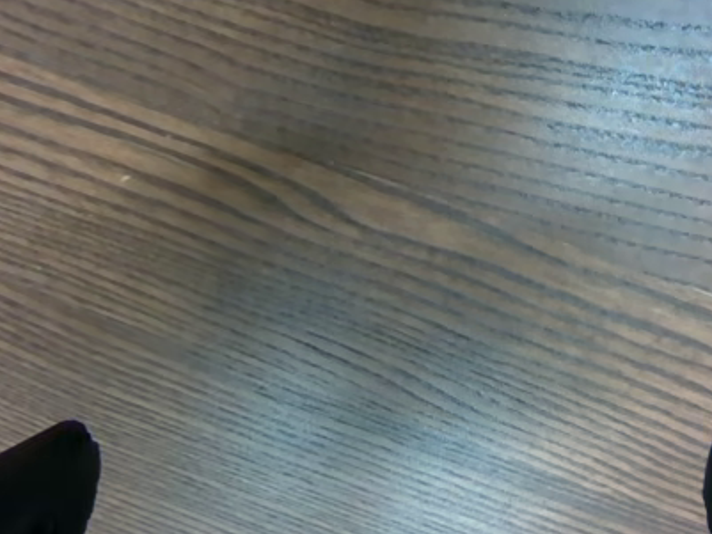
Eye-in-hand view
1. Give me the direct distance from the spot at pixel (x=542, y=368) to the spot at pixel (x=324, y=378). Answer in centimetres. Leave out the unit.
7.0
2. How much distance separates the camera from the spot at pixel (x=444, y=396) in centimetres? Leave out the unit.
18.4
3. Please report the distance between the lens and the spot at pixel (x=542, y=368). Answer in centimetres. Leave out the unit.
17.5
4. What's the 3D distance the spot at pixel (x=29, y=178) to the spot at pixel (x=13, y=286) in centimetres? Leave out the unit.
3.9
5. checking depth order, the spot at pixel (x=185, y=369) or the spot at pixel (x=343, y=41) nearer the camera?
spot at pixel (x=343, y=41)
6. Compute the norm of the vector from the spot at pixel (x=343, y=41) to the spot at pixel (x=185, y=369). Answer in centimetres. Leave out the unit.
11.8
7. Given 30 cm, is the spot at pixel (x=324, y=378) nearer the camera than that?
Yes
